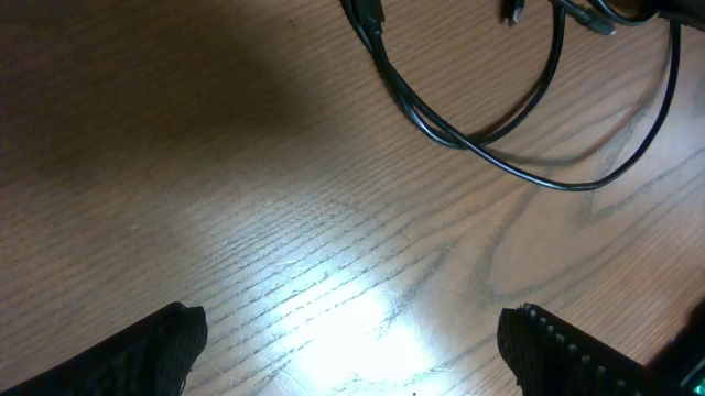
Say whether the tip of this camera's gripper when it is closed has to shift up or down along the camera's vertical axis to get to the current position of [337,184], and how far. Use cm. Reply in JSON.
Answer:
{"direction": "up", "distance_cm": 4.1}

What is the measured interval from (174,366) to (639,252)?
1.060 feet

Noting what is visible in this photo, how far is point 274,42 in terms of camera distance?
6.54 inches

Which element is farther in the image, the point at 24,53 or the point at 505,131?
the point at 505,131

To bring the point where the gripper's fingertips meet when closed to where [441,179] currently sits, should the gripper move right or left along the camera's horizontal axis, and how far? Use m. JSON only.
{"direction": "right", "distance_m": 0.050}

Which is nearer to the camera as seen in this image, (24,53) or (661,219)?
(24,53)

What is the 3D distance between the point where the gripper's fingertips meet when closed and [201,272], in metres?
0.10

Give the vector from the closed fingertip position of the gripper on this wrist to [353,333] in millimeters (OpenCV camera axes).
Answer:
(0, 41, 102)

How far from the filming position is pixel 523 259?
23.3 cm

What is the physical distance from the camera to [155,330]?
0.08m

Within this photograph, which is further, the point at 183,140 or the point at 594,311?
the point at 594,311

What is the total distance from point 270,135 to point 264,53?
3.8 centimetres

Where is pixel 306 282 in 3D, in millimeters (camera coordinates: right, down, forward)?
(-25, 43, 185)

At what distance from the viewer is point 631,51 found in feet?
0.81

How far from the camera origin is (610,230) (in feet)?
0.85

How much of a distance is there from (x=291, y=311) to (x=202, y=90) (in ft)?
0.38

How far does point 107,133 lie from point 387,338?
0.564 feet

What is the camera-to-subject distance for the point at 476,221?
8.54 inches

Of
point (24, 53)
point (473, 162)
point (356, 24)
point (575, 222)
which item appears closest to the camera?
point (24, 53)

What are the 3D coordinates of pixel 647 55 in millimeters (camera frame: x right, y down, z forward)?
(209, -102, 252)

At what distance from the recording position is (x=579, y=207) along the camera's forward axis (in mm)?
246

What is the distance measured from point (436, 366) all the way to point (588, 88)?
0.21 meters

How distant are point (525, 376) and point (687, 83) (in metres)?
0.31

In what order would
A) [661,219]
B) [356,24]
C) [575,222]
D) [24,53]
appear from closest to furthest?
1. [24,53]
2. [356,24]
3. [575,222]
4. [661,219]

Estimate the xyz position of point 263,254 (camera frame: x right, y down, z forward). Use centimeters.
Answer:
(-4.5, 2.7, 17.5)

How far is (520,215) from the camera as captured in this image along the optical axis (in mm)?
228

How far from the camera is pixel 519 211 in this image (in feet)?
0.75
